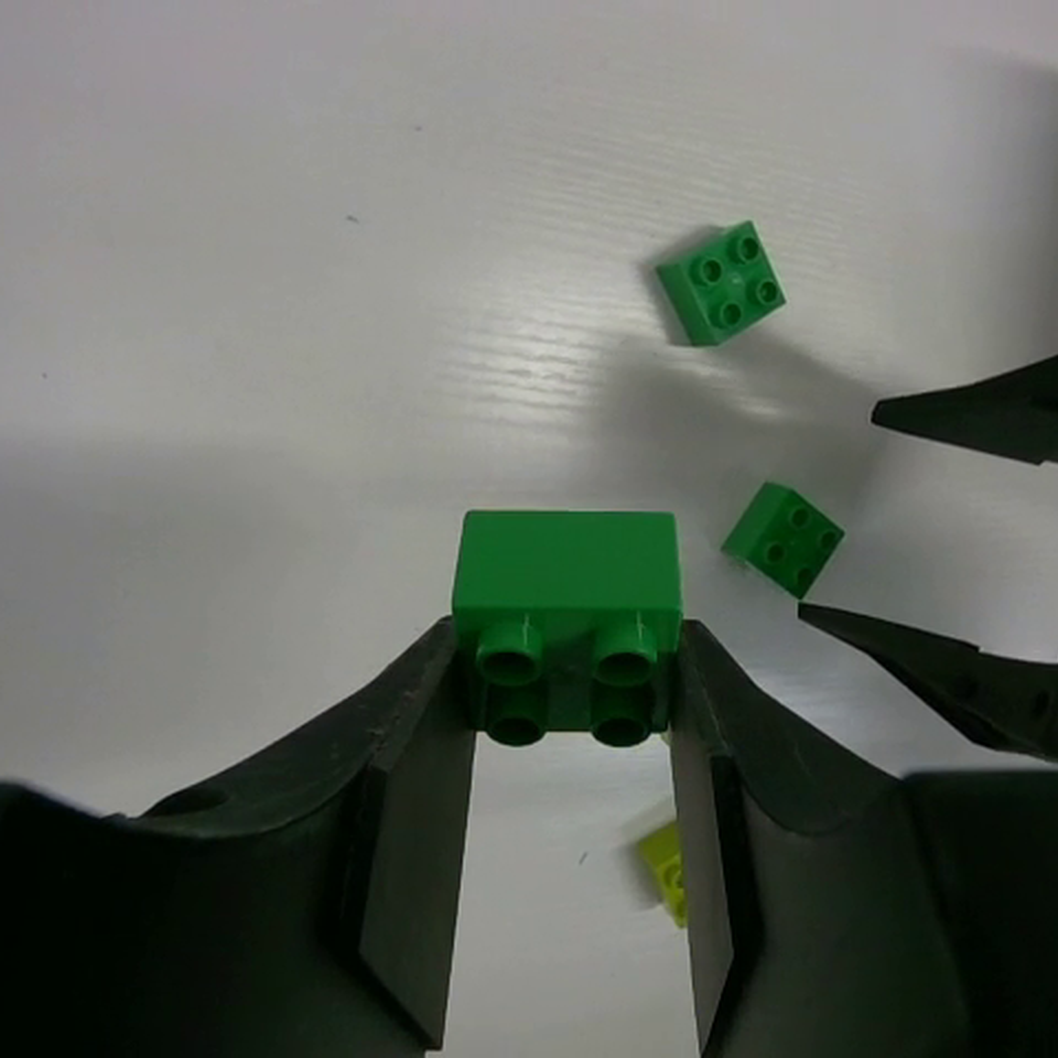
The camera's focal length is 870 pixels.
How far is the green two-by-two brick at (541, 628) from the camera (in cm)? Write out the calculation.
Actual size ≈ 3.1 cm
Opposite edges: (457, 628), (679, 628)
Apparent size = 679 − 457 = 222 px
Depth = focal length × actual size ÷ apparent size = 870 × 3.1 ÷ 222 = 12.1 cm
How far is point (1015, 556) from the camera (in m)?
0.384
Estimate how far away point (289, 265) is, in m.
0.261
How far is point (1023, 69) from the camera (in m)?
0.343
